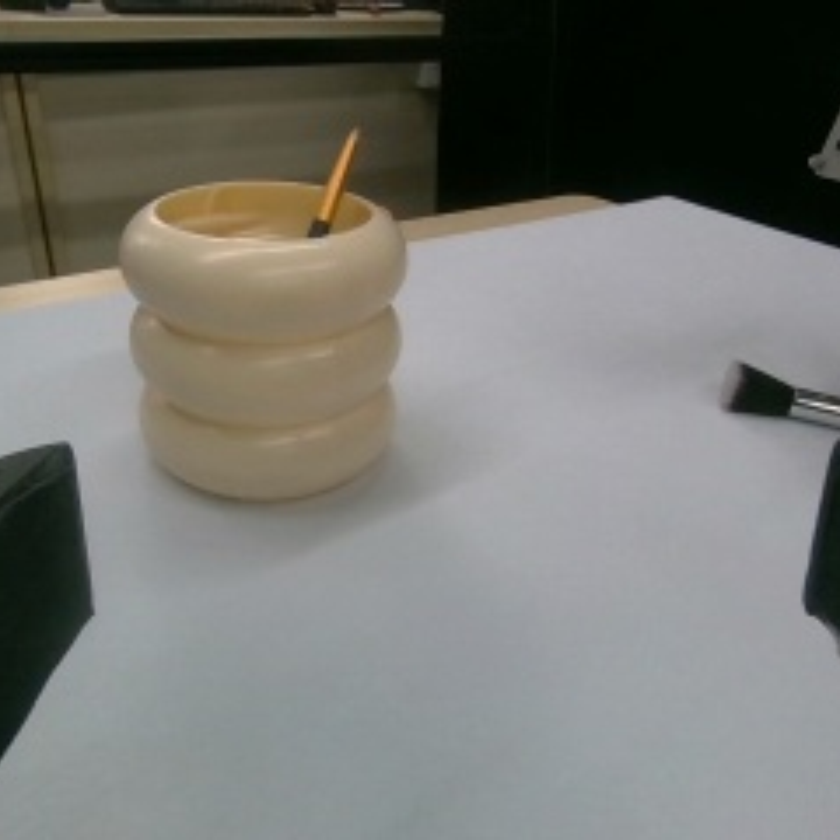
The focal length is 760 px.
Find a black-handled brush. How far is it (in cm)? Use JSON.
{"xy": [761, 393], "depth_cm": 35.2}
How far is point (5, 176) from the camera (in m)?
1.363
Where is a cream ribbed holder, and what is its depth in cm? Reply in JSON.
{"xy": [267, 323], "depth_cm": 24.4}
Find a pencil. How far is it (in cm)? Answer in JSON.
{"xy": [344, 159], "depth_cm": 29.1}
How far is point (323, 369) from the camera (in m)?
0.256
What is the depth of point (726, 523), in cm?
28.5
